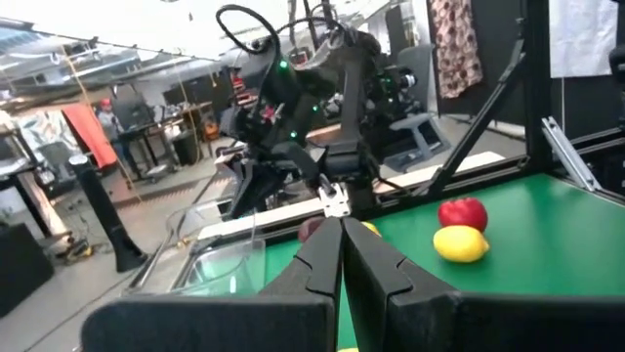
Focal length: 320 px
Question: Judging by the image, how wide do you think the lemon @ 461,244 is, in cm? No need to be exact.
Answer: About 5 cm

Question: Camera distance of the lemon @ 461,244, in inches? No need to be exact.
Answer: About 17 in

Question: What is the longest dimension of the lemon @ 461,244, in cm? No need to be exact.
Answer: About 7 cm

